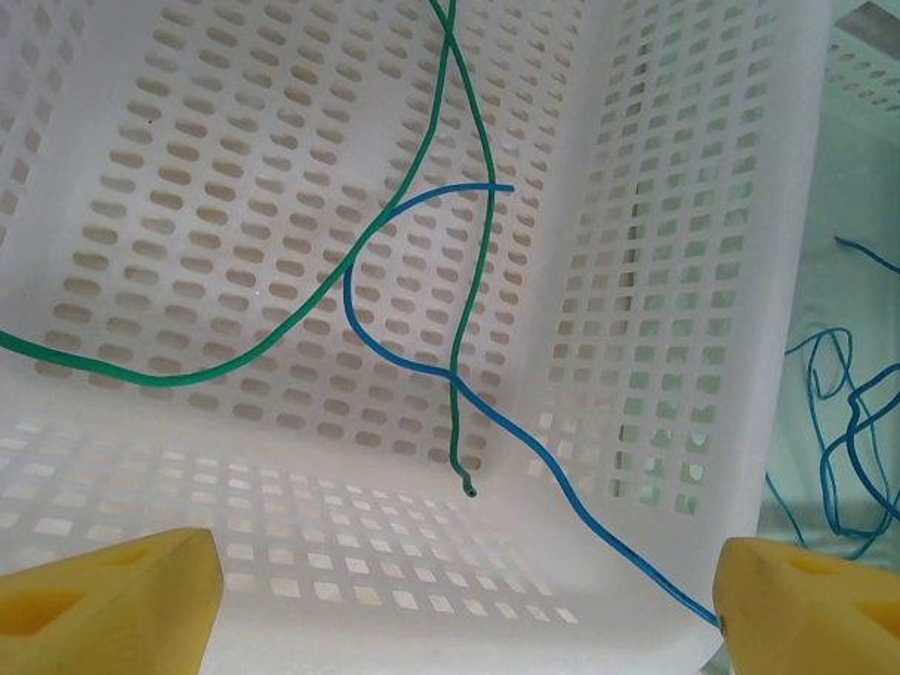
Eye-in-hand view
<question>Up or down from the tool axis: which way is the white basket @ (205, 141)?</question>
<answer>up</answer>
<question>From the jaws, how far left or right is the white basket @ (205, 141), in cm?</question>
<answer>9.8 centimeters left</answer>
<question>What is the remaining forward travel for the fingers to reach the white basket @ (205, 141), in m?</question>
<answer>~0.156 meters</answer>
